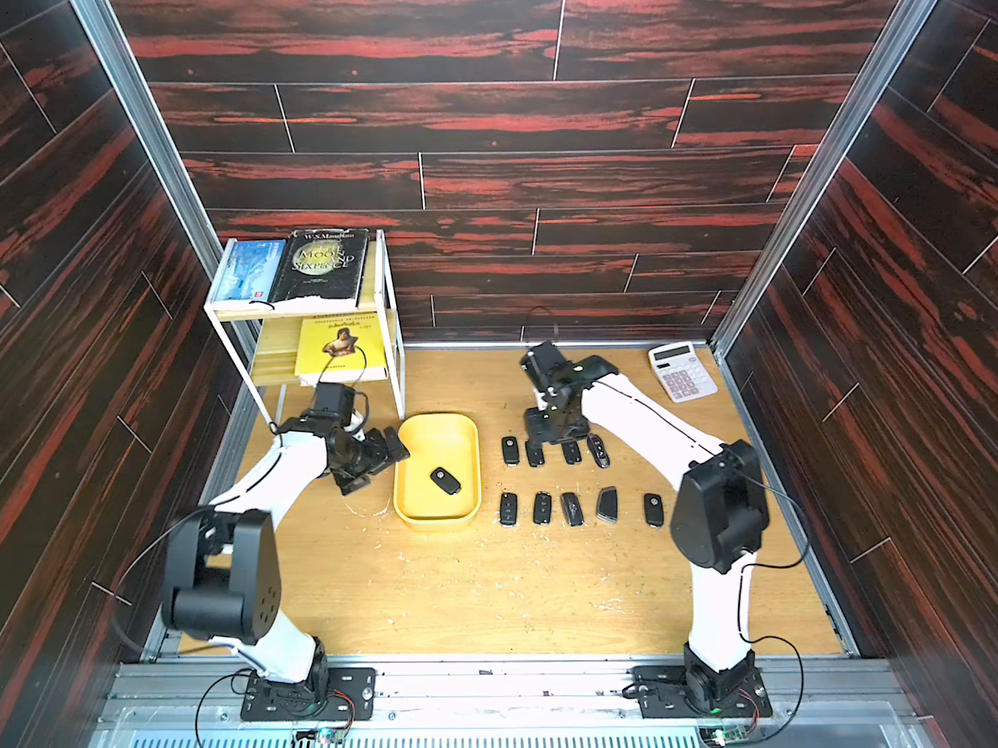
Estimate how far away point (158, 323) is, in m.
0.879
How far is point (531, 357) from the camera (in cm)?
75.5
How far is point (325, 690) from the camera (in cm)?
69.3
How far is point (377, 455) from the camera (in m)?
0.817
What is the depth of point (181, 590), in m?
0.458
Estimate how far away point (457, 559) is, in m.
0.893
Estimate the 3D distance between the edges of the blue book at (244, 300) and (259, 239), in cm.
15.7
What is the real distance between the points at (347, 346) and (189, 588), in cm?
57.8
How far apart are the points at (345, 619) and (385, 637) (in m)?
0.079
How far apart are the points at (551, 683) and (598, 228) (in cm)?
84.6
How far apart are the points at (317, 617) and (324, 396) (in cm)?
39.4
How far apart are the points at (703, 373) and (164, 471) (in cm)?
117.5
